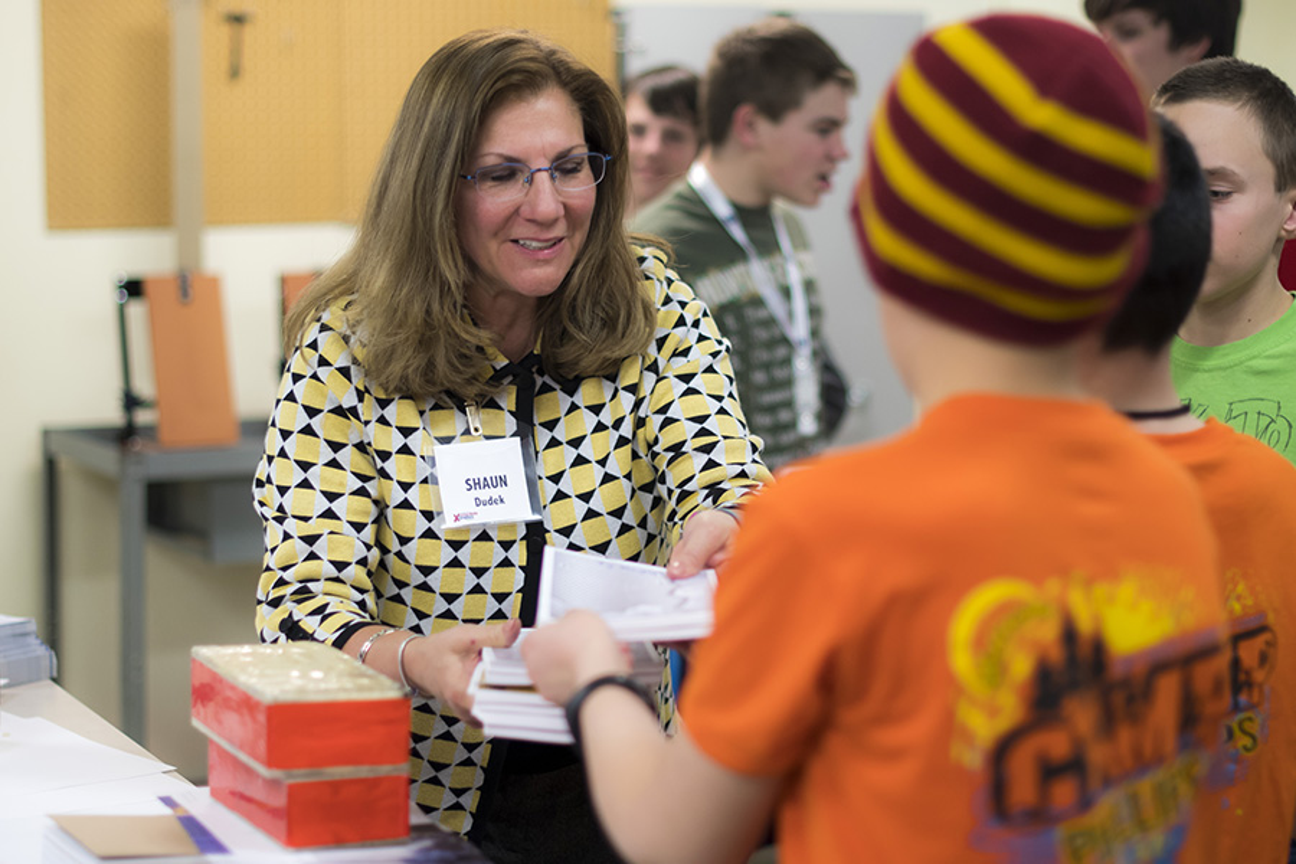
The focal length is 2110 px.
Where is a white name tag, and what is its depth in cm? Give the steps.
Position in the image: (483, 483)
Opposite edges: (437, 465), (537, 514)
Span in the image = √((537 − 437)² + (514 − 465)²) = 111 px
Actual span ≈ 10.6 cm
Distance from the camera = focal length × actual span ÷ span in the image = 2110 × 10.6 ÷ 111 = 201.5 cm
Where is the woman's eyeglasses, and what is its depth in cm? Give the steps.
Position in the image: (523, 174)
Opposite edges: (461, 179), (606, 167)
Span in the image = √((606 − 461)² + (179 − 167)²) = 145 px
Actual span ≈ 14.4 cm
Distance from the camera = focal length × actual span ÷ span in the image = 2110 × 14.4 ÷ 145 = 209.5 cm
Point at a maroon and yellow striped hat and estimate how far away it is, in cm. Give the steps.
Position in the image: (1010, 179)
Opposite edges: (998, 337), (1021, 15)
Span in the image = √((1021 − 998)² + (337 − 15)²) = 323 px
Actual span ≈ 20.2 cm
Distance from the camera = focal length × actual span ÷ span in the image = 2110 × 20.2 ÷ 323 = 132.0 cm
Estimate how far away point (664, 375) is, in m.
2.13
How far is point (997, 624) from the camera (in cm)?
132.5
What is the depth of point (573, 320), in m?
2.11
